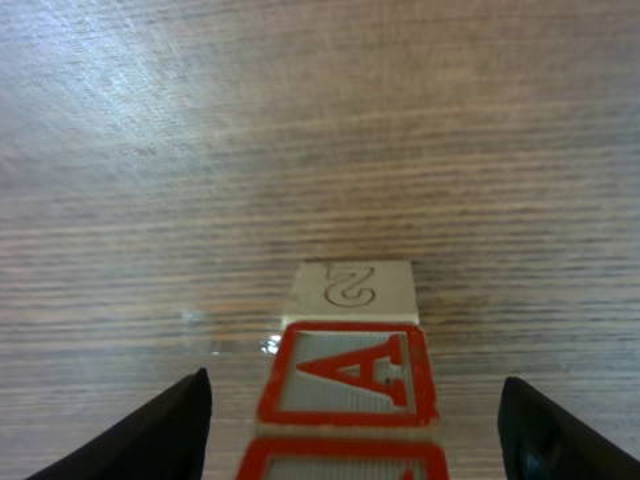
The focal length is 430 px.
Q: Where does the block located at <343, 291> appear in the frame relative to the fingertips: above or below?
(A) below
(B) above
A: B
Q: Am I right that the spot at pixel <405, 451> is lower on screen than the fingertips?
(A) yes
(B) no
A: A
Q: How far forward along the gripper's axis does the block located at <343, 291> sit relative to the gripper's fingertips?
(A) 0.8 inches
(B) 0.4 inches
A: A
